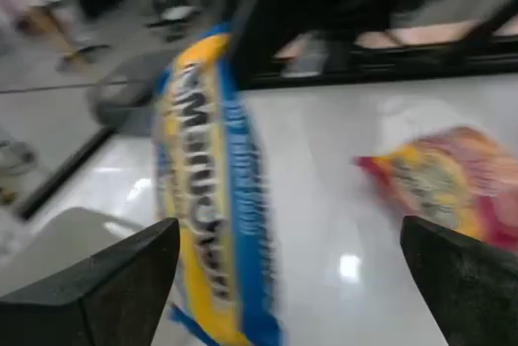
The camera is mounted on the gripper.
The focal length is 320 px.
<question>In gripper coordinates, how is the packet at (209, 173) offset from the fingertips? (in millimeters) Number only. Positive means right and down and forward.</question>
<answer>-30, -18, 13</answer>
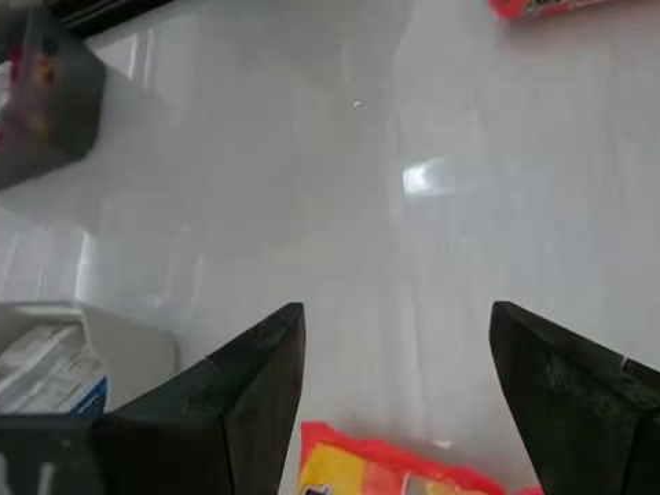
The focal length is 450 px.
<question>In gripper coordinates, how is the orange-red Maruchan noodle packet at (351, 466) offset from the fingertips? (in millimeters) Number only. Count right and down and forward as positive.</question>
<answer>-15, 126, 80</answer>
